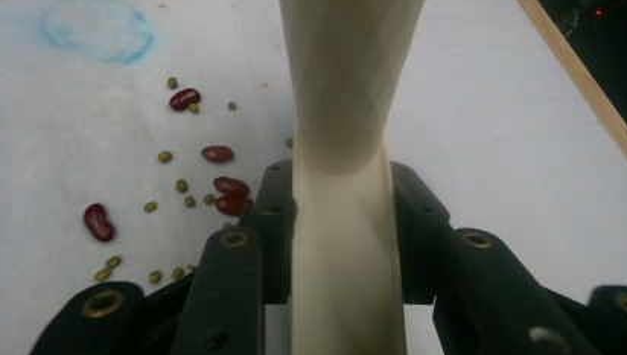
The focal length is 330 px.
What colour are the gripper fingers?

black

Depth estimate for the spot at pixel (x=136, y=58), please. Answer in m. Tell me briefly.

That's 0.164 m.

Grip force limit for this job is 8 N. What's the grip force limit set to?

8 N

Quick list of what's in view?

gripper, cream-white object, red beans, small green beans, white surface, blue ring mark

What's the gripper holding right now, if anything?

a cream-white object with a long flat part

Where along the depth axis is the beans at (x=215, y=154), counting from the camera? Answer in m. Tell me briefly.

Looks like 0.155 m.

